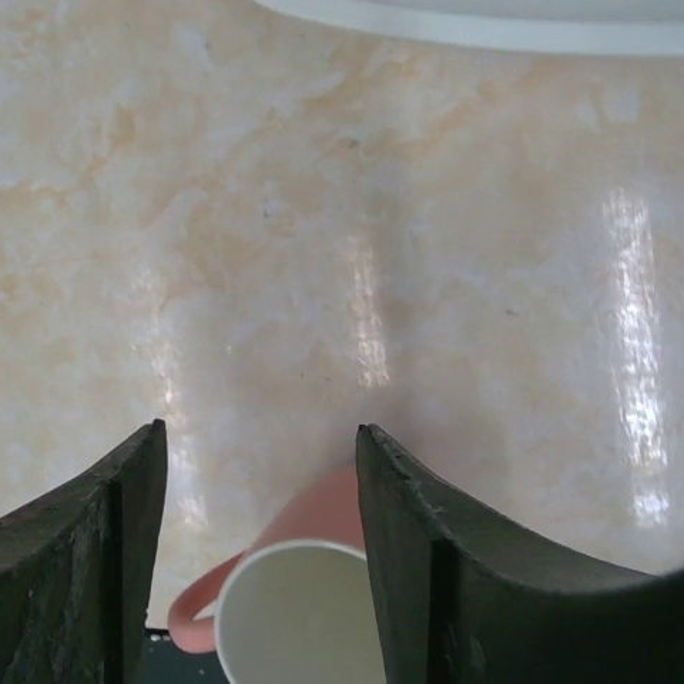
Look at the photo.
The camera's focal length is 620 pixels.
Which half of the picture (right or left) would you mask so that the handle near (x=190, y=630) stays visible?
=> right
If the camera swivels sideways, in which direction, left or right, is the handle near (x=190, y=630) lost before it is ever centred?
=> right
